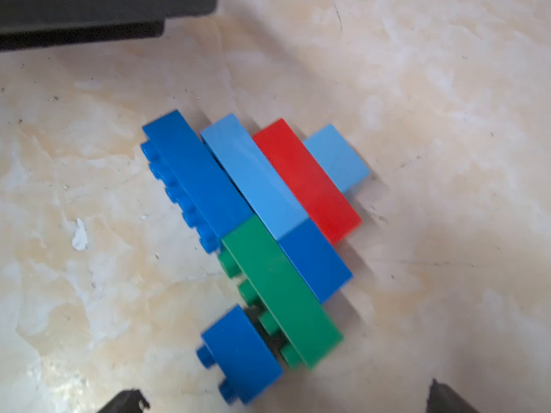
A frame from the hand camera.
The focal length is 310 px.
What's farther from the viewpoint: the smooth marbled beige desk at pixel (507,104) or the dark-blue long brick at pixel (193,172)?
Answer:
Comparing the smooth marbled beige desk at pixel (507,104) with the dark-blue long brick at pixel (193,172), the object at greater depth is the smooth marbled beige desk.
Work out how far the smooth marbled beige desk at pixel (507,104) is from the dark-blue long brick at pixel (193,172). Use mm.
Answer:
The distance from the smooth marbled beige desk at pixel (507,104) to the dark-blue long brick at pixel (193,172) is 214 millimeters.
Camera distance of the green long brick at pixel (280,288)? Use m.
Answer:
The green long brick at pixel (280,288) lies at roughly 0.135 meters from the camera.
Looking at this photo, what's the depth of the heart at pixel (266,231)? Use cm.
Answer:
Looking through the camera, the heart at pixel (266,231) is about 14.3 centimeters away.
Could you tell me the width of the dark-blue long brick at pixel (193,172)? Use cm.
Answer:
The width of the dark-blue long brick at pixel (193,172) is 2.8 centimeters.
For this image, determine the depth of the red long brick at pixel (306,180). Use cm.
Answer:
The red long brick at pixel (306,180) sits 15.1 centimeters from the camera.
